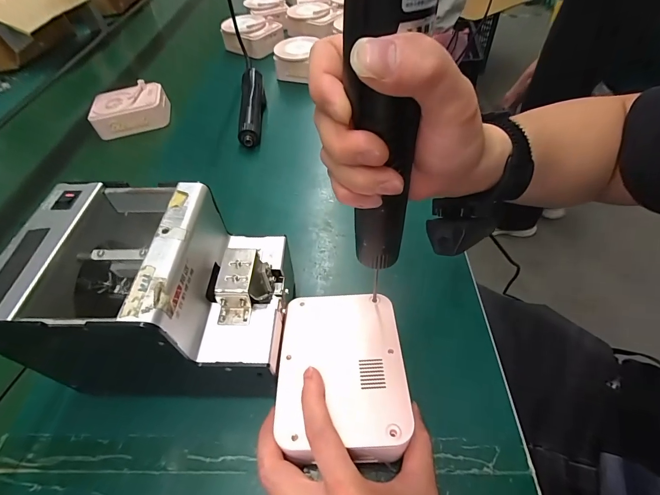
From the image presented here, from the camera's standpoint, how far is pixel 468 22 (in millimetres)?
1662

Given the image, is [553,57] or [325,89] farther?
[553,57]

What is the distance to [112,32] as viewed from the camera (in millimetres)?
980

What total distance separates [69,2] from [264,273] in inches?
41.71

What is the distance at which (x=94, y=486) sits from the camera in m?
0.262

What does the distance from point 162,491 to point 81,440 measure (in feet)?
0.290

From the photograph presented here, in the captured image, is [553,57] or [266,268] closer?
[266,268]

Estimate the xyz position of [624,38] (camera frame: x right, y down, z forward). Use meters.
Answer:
(0.657, -0.466, 0.737)

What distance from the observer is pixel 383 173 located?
18.0cm

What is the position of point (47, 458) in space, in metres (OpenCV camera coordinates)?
(-0.235, 0.175, 0.275)

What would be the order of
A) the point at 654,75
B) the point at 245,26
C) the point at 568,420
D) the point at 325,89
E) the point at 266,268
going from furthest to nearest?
the point at 654,75 > the point at 245,26 > the point at 568,420 > the point at 266,268 > the point at 325,89

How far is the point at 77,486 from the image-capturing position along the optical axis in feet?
0.861

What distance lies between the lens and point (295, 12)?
786mm

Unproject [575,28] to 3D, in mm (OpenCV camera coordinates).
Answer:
(533, -475, 716)

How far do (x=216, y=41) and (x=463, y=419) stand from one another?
107.5 centimetres

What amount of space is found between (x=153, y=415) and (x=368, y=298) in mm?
216

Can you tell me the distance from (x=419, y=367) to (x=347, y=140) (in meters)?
0.249

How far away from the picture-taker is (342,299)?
308 millimetres

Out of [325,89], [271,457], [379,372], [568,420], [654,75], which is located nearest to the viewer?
[325,89]

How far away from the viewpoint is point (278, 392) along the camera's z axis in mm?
252

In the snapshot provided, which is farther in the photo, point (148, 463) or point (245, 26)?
point (245, 26)

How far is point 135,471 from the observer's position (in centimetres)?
26.8

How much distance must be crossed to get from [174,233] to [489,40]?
2191 millimetres
